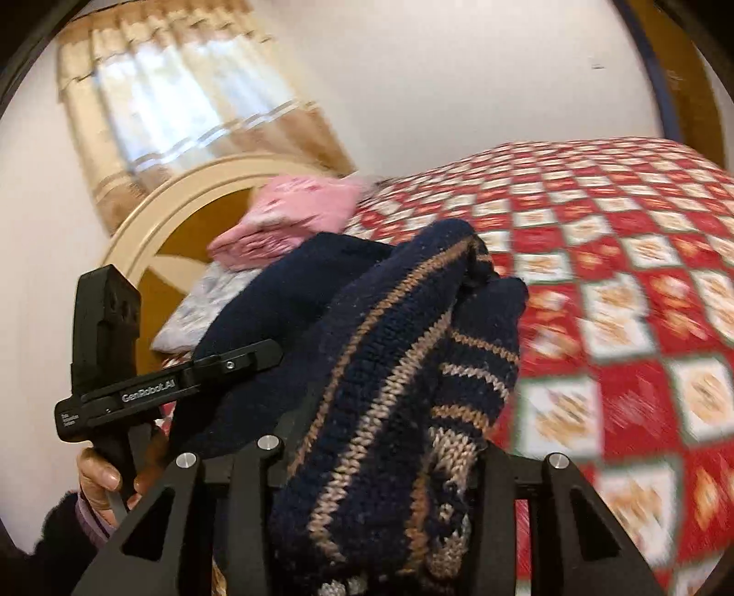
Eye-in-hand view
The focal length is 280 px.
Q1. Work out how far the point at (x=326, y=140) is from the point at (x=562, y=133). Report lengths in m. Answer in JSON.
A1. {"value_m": 1.618}

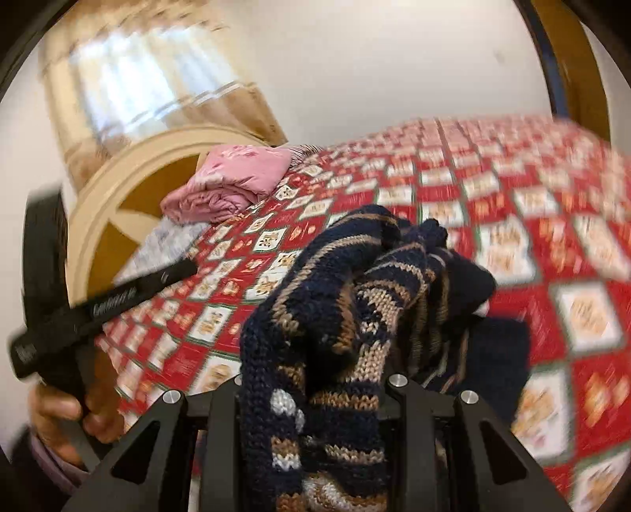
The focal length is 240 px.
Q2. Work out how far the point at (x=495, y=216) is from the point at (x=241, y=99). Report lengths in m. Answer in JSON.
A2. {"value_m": 1.751}

